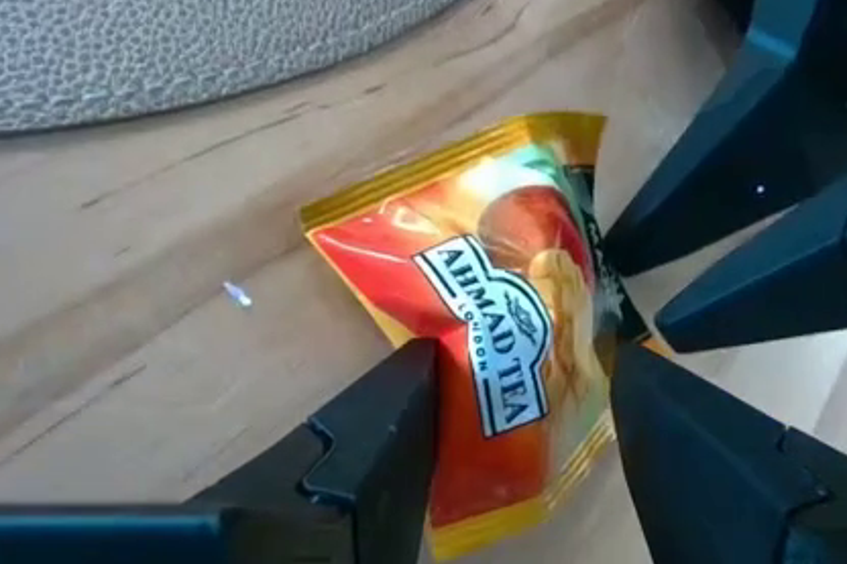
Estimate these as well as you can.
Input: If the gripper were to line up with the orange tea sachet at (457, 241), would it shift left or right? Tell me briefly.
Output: From what I can see, left.
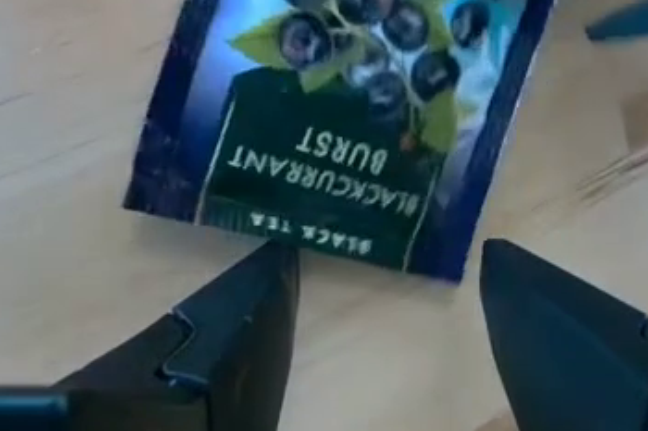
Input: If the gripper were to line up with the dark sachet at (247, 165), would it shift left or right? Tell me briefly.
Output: From what I can see, left.
